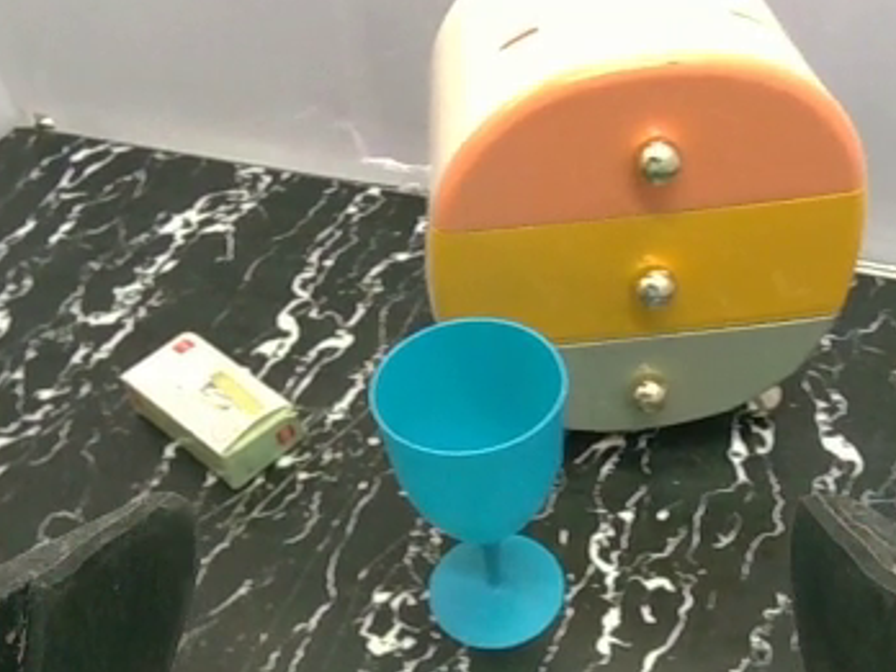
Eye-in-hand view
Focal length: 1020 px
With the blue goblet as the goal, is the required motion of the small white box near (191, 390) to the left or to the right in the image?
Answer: Right.
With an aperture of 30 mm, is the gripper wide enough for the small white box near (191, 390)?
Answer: No.
